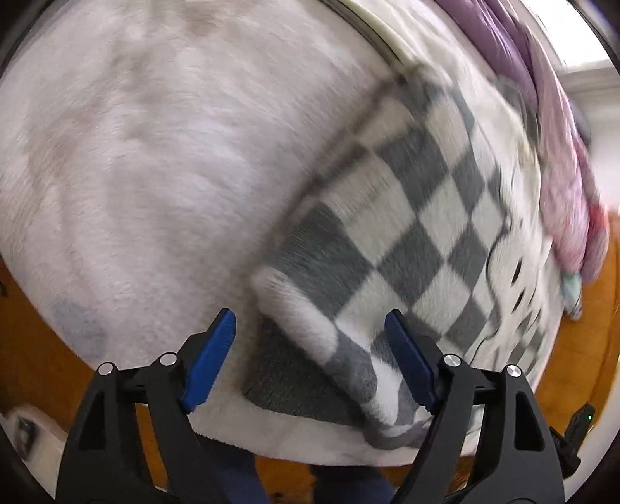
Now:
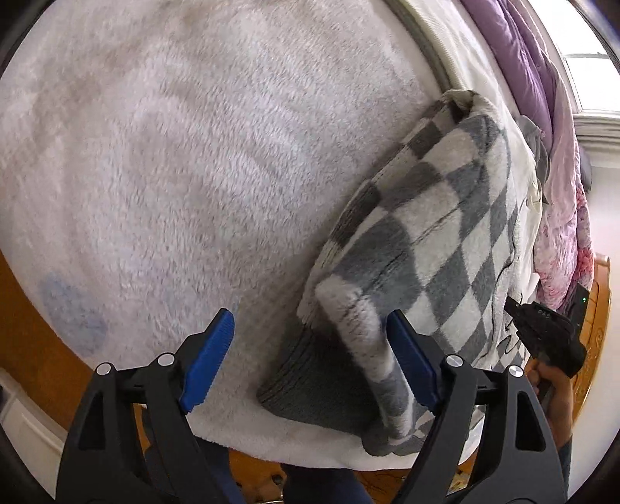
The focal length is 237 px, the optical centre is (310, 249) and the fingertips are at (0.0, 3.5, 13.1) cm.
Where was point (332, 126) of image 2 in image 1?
[273, 131]
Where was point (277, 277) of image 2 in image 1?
[239, 275]
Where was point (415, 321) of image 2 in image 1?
[373, 304]
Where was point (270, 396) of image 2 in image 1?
[250, 388]
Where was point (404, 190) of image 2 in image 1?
[336, 173]
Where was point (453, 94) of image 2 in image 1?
[397, 69]
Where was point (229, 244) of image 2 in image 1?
[194, 252]
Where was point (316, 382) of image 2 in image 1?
[294, 373]
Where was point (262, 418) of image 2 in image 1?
[254, 412]
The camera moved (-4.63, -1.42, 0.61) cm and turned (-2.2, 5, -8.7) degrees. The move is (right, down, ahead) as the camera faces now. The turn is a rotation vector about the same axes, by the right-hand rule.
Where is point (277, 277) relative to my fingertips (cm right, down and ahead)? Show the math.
Match in image 1: (239, 275)
Lens distortion: small
With the camera's turn undone = (239, 275) rotated by (2.2, -5, 8.7) degrees = (214, 254)
Parallax in x = 214 - 277 = -63 px
Pixels from centre = 214 - 310 = -96 px
Depth = (focal length × move right - pixels from centre × move ahead) / parallax = (237 × (-4.63) - (-96) × 0.61) / (-63) = (-1097.31 - (-58.56)) / (-63) = -1038.75 / (-63) = 16.5 cm
Right of the camera = (x - centre x) × depth / focal length = (277 - 310) × 16.5 / 237 = -2.3 cm
Down from the camera = (y - centre y) × depth / focal length = (277 - 249) × 16.5 / 237 = 1.9 cm
From the fingertips = (right, down, depth) - fingertips = (-2.3, 1.9, 16.5) - (0.0, 3.5, 13.1) = (-2.3, -1.6, 3.4) cm
Between the fingers? no
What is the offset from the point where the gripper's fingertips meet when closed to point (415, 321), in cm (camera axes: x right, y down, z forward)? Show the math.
Match in image 1: (373, 304)
Lens distortion: too large to triangulate
Depth ≈ 13.6 cm
Right of the camera ≈ 6.8 cm
Down from the camera ≈ 4.6 cm
From the fingertips = (right, down, depth) - fingertips = (6.8, 4.6, 13.6) - (0.0, 3.5, 13.1) = (6.8, 1.1, 0.5) cm
Between the fingers? no
